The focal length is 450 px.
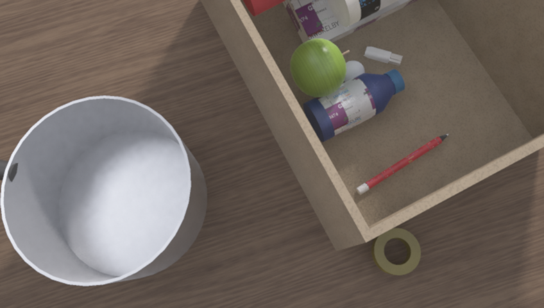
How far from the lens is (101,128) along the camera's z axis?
1.875 feet

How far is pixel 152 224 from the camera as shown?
0.569 metres

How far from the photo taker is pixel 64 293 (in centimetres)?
55.7

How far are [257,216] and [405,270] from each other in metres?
0.189

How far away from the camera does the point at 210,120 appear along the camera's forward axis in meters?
0.604

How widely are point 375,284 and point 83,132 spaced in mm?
404

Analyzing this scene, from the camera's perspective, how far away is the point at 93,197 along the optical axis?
58.0 cm

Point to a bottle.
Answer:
[352,103]

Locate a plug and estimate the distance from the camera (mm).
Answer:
(383, 56), 599 mm

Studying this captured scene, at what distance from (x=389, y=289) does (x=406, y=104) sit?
0.236 metres

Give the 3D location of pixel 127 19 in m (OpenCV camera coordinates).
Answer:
(-0.207, -0.192, 0.645)

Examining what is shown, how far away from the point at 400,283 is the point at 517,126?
0.835 ft

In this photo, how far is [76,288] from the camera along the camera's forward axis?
1.830 ft

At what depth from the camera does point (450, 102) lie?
1.952 feet

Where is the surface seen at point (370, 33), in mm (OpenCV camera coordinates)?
(136, -166, 623)

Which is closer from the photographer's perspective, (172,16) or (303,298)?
(303,298)

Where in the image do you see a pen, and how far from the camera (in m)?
(400, 164), 0.568 m

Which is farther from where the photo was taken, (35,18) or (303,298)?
(35,18)

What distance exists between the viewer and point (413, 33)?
0.621m

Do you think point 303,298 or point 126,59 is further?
point 126,59
